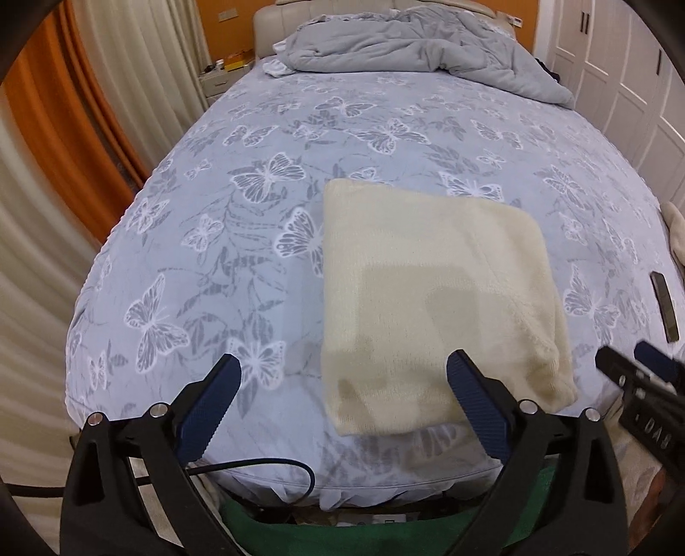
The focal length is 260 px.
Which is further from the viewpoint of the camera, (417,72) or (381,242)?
(417,72)

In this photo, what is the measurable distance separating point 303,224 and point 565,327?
34.2 cm

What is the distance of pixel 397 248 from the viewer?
23.2 centimetres

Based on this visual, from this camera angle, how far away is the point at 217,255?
1.086 feet

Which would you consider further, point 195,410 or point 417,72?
point 417,72

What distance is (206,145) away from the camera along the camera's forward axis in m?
0.523

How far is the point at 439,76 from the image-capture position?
2.494 feet

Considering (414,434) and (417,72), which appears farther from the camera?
(417,72)

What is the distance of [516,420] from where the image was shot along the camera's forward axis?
6.1cm

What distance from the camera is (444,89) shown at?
66.7 cm

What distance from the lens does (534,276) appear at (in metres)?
0.218

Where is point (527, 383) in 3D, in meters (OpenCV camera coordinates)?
(0.161, 0.091, 0.174)

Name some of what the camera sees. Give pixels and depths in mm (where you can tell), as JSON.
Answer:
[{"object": "black cable", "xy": [265, 461]}, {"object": "bed", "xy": [257, 214], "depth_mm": 364}, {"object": "cream knitted garment", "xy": [433, 295], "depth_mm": 208}, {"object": "grey duvet", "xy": [411, 47]}]

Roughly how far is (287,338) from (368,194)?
183 mm

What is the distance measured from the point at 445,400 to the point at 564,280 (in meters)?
0.269

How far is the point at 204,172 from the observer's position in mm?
450

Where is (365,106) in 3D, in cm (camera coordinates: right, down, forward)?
(6.1, -44.1, 56.9)

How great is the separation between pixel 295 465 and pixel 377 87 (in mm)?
921
